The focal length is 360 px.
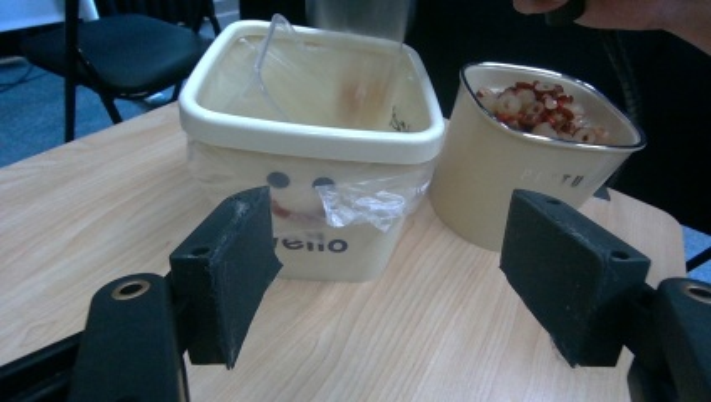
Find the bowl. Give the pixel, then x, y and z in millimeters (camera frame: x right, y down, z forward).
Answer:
(518, 180), at (133, -16, 292)

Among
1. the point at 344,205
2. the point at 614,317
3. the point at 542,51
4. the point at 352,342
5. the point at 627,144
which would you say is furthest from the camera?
the point at 542,51

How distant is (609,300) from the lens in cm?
7.0

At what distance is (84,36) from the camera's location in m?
0.933

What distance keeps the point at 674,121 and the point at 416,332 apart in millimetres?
823

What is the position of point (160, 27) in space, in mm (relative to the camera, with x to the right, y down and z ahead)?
(-559, -500, 1040)

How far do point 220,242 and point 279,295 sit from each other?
0.222m

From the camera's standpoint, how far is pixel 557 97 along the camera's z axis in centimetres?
31.4

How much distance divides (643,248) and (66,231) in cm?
55.3

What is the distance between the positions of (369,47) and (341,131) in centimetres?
14.7

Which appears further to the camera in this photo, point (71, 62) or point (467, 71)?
point (71, 62)

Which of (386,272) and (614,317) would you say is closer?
(614,317)

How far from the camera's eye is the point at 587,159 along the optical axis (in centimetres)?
27.4

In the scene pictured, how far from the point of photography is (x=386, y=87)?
1.094 ft

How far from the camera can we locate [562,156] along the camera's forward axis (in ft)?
0.892

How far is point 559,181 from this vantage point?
11.39 inches

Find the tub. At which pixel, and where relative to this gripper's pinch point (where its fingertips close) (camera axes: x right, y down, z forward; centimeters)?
(311, 133), offset (-3.4, -4.3, 8.2)

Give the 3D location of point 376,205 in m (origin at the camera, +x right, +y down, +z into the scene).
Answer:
(0.014, 0.003, 0.223)

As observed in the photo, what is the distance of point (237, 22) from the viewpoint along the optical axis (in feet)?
0.949
